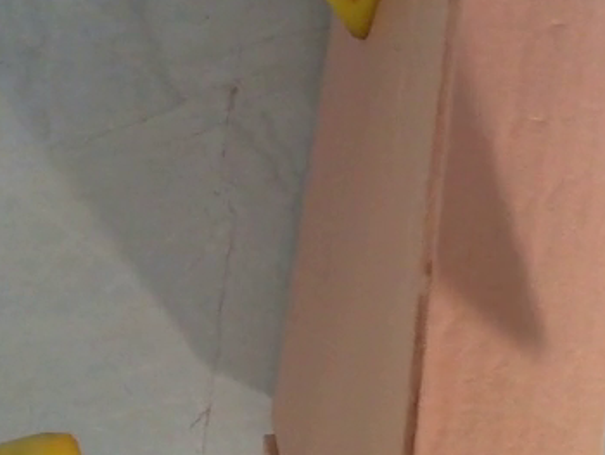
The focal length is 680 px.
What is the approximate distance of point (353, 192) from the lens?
132mm

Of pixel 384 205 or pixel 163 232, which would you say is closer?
pixel 384 205

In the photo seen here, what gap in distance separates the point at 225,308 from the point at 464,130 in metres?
0.14

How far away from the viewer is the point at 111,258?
0.21 metres

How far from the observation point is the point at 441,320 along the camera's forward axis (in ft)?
0.27

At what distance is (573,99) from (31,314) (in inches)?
6.98

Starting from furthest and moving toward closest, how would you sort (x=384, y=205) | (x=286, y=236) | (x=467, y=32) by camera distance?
(x=286, y=236) → (x=384, y=205) → (x=467, y=32)

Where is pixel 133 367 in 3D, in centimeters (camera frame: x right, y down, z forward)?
(-5.0, 4.2, 20.9)

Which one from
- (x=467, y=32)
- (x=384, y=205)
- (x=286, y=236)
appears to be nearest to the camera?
(x=467, y=32)

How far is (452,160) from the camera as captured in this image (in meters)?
0.08

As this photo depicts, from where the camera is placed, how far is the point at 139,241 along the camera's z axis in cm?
20.9

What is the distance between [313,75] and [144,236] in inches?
2.76

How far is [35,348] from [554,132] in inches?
6.95

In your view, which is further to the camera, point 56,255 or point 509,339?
point 56,255

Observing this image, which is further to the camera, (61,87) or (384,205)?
(61,87)

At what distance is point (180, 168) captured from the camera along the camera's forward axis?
207 mm

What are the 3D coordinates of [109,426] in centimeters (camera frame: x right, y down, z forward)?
(-5.7, 6.0, 20.9)

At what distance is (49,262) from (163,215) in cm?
3.7

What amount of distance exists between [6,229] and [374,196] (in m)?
0.14

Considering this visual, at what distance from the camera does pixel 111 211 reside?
8.24 inches

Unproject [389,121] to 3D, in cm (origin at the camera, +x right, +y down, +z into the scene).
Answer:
(1.4, -1.7, 10.9)

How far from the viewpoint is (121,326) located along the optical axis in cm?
20.9

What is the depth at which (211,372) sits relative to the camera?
20.7 centimetres
